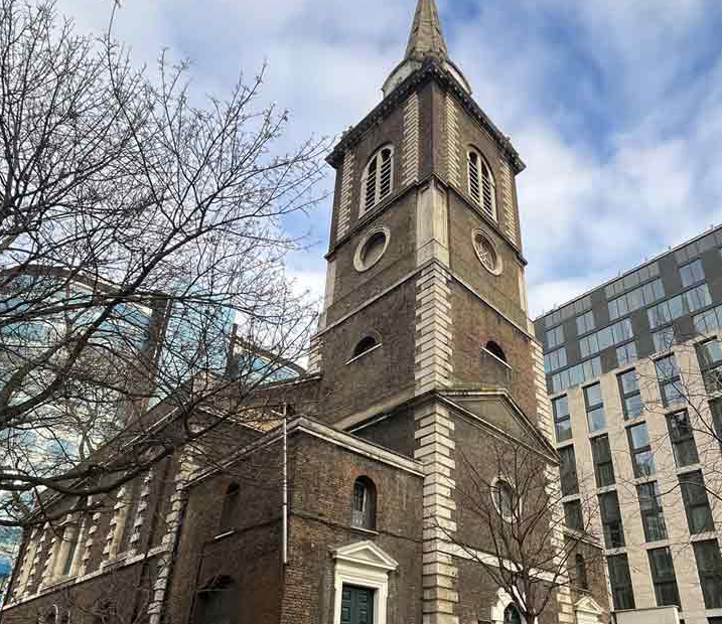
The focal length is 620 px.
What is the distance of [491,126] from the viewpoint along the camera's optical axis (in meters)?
29.5

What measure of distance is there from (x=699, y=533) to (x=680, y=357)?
39.7 ft

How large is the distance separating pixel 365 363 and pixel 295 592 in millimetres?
9370

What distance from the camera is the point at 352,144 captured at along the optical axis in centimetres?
2988

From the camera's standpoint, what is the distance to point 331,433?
1495 cm

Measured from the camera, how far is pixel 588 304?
5743cm

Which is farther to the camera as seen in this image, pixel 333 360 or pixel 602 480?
pixel 602 480

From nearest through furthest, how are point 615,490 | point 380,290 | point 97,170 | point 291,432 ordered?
point 97,170 → point 291,432 → point 380,290 → point 615,490

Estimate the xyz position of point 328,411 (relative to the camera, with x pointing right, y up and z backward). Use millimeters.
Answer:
(-1124, -3469, -21629)

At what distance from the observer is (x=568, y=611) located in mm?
18918

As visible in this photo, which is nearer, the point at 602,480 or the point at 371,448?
the point at 371,448

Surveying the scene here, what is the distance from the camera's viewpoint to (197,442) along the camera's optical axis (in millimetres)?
9309

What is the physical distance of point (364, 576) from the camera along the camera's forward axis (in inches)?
560

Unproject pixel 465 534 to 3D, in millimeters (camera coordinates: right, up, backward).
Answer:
(2810, -5980, -16552)

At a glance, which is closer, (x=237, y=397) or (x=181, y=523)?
(x=237, y=397)

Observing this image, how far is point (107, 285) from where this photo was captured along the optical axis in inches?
316

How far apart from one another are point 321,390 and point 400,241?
248 inches

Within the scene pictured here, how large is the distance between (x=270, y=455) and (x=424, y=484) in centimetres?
431

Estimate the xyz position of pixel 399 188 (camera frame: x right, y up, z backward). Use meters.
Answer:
(1.55, 4.99, -24.97)

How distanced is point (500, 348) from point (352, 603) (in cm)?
1140

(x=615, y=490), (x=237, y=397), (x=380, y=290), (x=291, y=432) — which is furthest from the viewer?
(x=615, y=490)

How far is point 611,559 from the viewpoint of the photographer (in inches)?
1753

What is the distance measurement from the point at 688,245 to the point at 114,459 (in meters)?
53.4
